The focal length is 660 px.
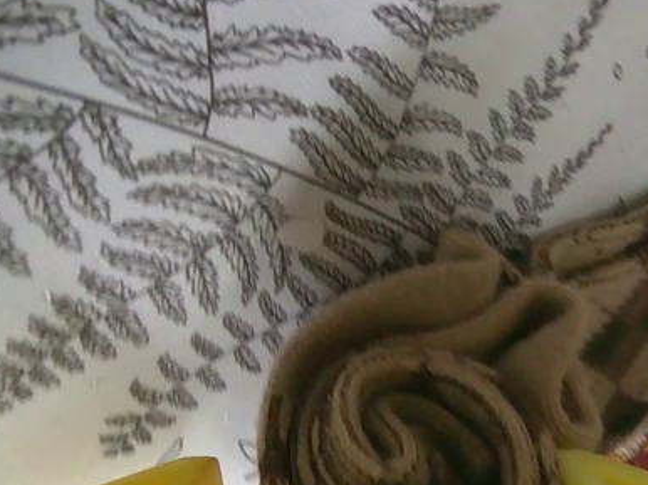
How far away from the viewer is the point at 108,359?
8.7cm

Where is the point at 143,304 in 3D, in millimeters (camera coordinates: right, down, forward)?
(-23, 8, 85)

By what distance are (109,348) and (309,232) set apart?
3.0 centimetres

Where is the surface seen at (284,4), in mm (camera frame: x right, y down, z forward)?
(-4, -26, 71)

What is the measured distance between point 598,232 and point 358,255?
5.2 cm

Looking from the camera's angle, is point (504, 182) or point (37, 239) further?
point (504, 182)

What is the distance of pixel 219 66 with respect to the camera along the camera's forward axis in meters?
0.072

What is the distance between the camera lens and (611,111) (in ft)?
0.350

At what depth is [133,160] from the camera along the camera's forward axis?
73mm

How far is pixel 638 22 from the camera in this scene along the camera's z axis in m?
0.098

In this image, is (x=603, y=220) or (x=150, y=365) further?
(x=603, y=220)

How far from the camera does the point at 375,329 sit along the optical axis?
95 mm

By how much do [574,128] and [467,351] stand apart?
0.041 meters

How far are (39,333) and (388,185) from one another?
0.159ft

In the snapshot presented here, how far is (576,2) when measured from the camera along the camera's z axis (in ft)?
0.295

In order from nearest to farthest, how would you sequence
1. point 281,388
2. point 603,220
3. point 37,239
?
point 37,239 < point 281,388 < point 603,220

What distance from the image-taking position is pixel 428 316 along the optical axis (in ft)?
0.316
